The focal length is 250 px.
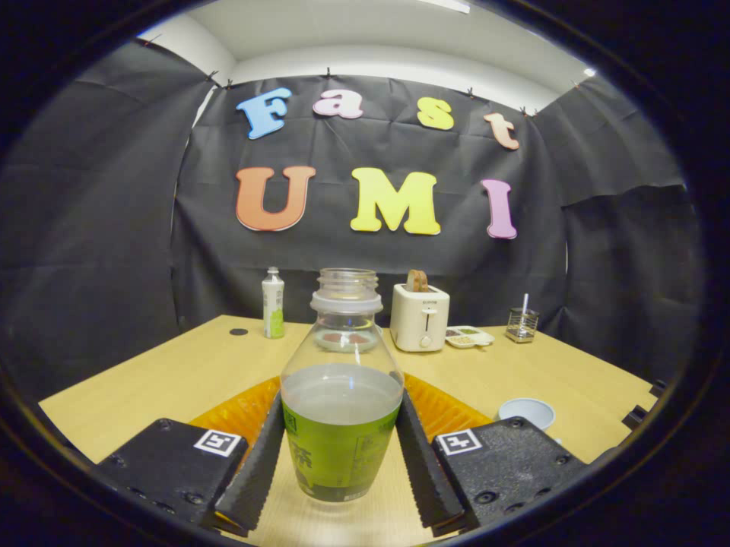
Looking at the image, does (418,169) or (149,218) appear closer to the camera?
(149,218)

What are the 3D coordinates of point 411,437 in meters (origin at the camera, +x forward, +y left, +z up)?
(0.079, -0.022, -0.078)

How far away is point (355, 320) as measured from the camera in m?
0.111

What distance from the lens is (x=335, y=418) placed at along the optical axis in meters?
0.087

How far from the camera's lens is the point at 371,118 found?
0.881 metres

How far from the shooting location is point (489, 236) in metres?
0.914

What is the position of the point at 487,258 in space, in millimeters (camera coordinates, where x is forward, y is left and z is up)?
(919, -503, 71)

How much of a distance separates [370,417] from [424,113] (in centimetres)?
129.1

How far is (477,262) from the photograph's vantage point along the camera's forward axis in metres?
0.914

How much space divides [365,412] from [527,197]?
125.5 cm

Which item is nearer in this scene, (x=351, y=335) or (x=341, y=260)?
(x=351, y=335)

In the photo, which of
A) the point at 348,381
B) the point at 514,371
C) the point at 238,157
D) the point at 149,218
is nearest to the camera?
the point at 348,381

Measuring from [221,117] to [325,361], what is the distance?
1299mm

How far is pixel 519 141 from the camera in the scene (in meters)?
0.938

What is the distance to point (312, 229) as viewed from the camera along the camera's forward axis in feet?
2.812

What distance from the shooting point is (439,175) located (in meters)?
0.909

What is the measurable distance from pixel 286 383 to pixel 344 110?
1.189 metres

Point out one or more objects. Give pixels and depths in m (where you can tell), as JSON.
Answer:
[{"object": "orange coaster", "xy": [239, 414], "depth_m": 0.083}, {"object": "cup", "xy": [525, 412]}, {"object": "table", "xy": [169, 379], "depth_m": 0.276}]
